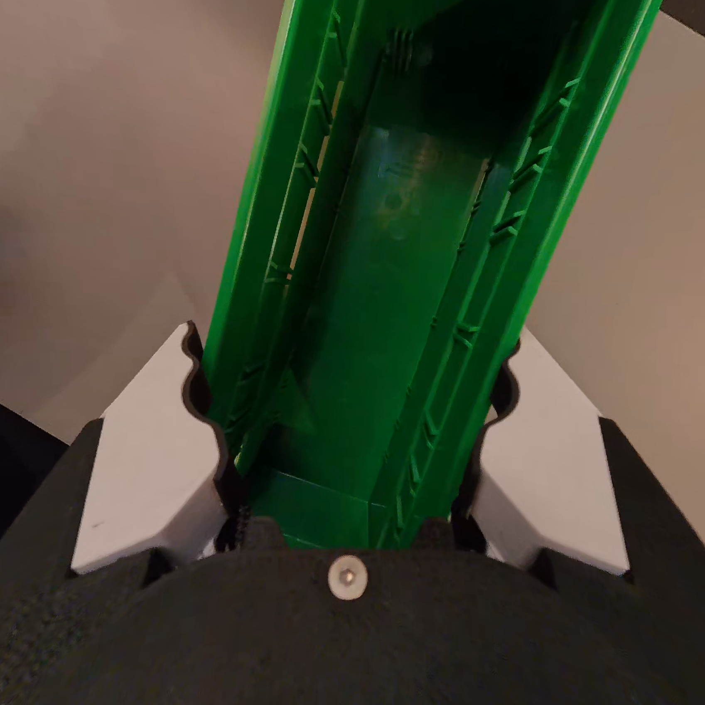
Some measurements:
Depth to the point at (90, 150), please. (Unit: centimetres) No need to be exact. 29 centimetres
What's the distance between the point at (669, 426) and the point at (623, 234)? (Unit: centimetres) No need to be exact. 16 centimetres
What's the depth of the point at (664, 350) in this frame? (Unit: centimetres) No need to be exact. 27 centimetres
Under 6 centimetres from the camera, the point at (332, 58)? no
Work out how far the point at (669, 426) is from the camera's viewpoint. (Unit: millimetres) 283 millimetres
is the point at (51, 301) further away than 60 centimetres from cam no
